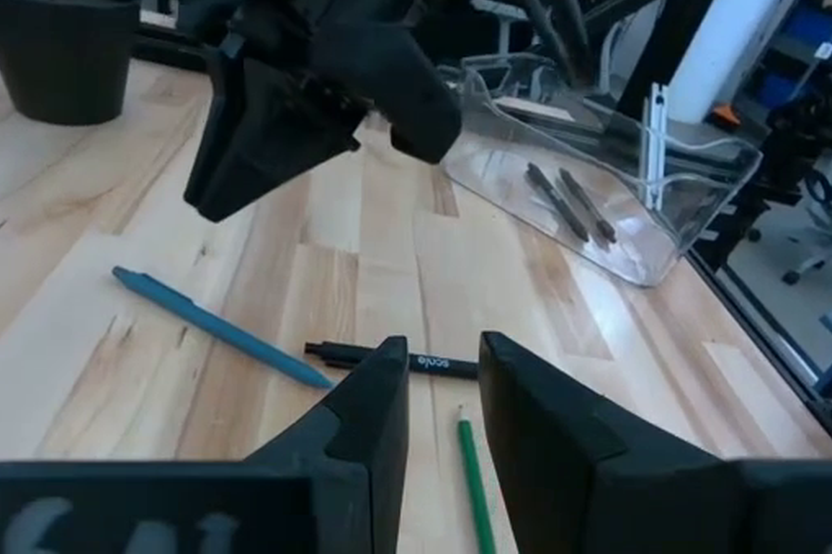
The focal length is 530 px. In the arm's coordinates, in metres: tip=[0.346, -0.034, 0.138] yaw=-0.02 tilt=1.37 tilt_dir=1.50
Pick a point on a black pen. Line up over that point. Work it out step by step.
Black pen: pixel (342, 355)
Spot straight below the gripper: below the image
Error right in the image ≈ -0.008 m
Error up in the image ≈ 0.140 m
Image right, in the arm's axes = (cos(yaw), sin(yaw)) = (cos(-0.02), sin(-0.02)) = (1.000, -0.020)
Image up, in the arm's axes = (-sin(yaw), cos(yaw)) = (0.020, 1.000)
Move = error right * image right + error up * image up = -0.008 * (1.000, -0.020) + 0.140 * (0.020, 1.000) = (-0.005, 0.140) m
Target = tip + move = (0.346, -0.034) + (-0.005, 0.140) = (0.341, 0.106) m
Length of the move = sqrt((-0.005)^2 + 0.140^2) = 0.140 m
Lined up to begin with (within 0.02 m)? 0.140 >= 0.02, so no
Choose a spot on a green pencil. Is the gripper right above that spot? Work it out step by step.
Green pencil: pixel (473, 471)
Spot straight below the gripper: below the image
Error right in the image ≈ 0.062 m
Error up in the image ≈ 0.082 m
Image right, in the arm's axes = (cos(yaw), sin(yaw)) = (cos(-0.02), sin(-0.02)) = (1.000, -0.020)
Image up, in the arm's axes = (-sin(yaw), cos(yaw)) = (0.020, 1.000)
Move = error right * image right + error up * image up = 0.062 * (1.000, -0.020) + 0.082 * (0.020, 1.000) = (0.064, 0.081) m
Target = tip + move = (0.346, -0.034) + (0.064, 0.081) = (0.410, 0.047) m
Length of the move = sqrt(0.064^2 + 0.081^2) = 0.103 m
Lined up (within 0.02 m)? 0.103 >= 0.02, so no
